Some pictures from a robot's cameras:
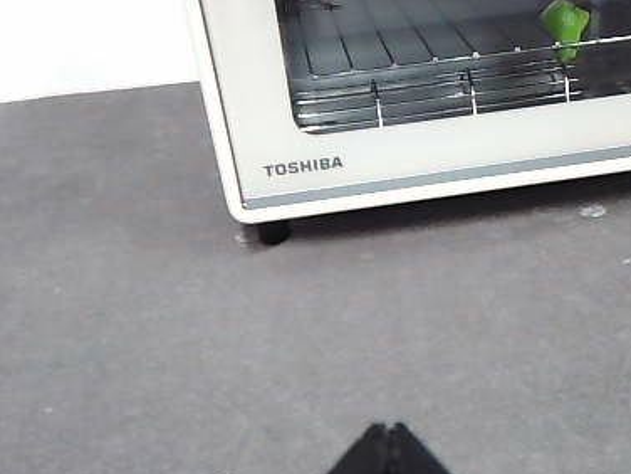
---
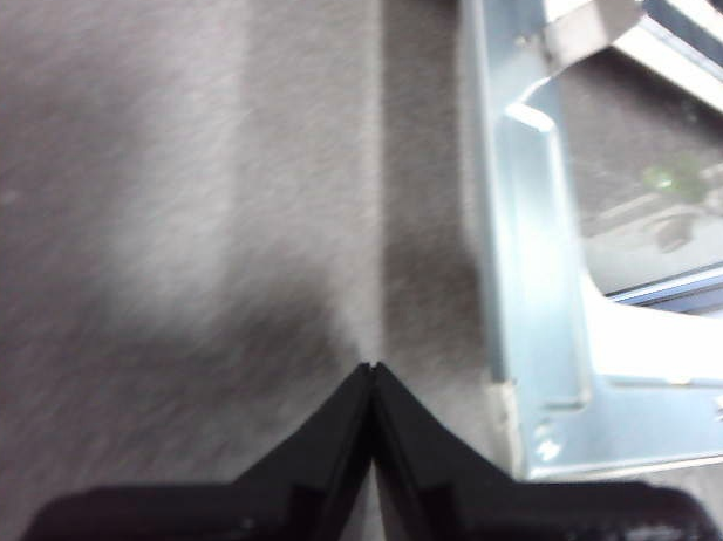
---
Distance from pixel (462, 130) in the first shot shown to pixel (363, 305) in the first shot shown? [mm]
roughly 109 millimetres
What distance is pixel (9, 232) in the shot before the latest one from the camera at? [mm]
roughly 511 millimetres
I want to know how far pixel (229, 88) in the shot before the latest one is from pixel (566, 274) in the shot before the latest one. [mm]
roughly 193 millimetres
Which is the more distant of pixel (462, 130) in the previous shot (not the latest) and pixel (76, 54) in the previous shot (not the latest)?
pixel (76, 54) in the previous shot (not the latest)
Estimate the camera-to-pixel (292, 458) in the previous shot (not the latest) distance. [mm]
roughly 297 millimetres
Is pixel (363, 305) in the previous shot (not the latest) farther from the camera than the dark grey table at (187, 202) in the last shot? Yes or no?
yes
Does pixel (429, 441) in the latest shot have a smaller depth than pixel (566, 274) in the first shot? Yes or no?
yes
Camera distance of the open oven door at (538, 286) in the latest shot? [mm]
roughly 131 millimetres
